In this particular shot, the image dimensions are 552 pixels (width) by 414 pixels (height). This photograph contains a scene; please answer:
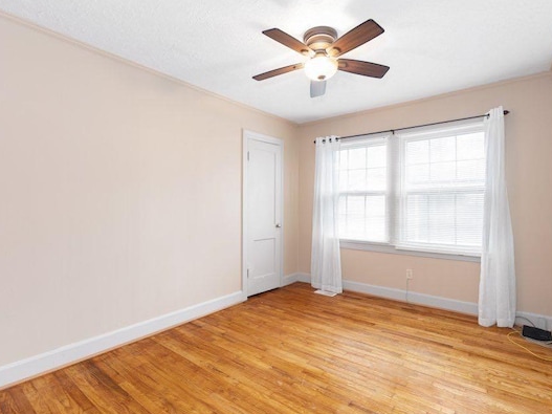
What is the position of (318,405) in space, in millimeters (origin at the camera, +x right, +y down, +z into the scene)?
(279, 1273, 1941)

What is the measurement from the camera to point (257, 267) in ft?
14.2

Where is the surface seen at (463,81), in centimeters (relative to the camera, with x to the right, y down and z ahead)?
(202, -135, 318)

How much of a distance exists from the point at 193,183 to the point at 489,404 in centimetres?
319

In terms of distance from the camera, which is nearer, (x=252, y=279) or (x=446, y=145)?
(x=446, y=145)

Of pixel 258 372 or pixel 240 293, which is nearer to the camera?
pixel 258 372

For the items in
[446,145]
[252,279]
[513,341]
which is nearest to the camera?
[513,341]

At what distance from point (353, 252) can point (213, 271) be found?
2012mm

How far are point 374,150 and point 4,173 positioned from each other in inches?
153

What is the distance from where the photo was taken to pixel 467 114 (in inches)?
134

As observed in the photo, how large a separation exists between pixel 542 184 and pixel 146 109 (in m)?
4.05

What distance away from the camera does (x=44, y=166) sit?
2424 mm

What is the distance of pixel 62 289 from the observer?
250cm

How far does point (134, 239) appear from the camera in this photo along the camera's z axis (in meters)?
2.98

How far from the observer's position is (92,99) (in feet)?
8.81

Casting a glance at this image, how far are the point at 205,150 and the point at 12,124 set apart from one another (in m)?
1.72

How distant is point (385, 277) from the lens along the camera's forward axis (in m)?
4.06

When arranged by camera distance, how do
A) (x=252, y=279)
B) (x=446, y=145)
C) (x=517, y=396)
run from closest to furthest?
(x=517, y=396) < (x=446, y=145) < (x=252, y=279)

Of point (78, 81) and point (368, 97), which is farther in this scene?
point (368, 97)

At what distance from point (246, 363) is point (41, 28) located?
3047mm

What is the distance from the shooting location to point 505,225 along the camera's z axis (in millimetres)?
3056

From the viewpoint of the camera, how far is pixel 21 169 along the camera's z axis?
2.32m

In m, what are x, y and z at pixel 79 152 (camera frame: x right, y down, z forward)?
(-1.63, -0.45, 2.60)
